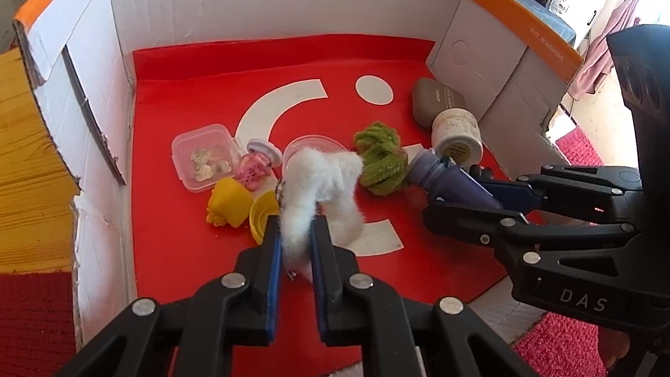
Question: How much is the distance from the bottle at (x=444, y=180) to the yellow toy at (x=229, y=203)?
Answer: 110 mm

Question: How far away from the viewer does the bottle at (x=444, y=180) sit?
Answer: 143 mm

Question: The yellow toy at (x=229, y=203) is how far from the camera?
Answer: 132 mm

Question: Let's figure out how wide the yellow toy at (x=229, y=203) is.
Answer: 20 mm

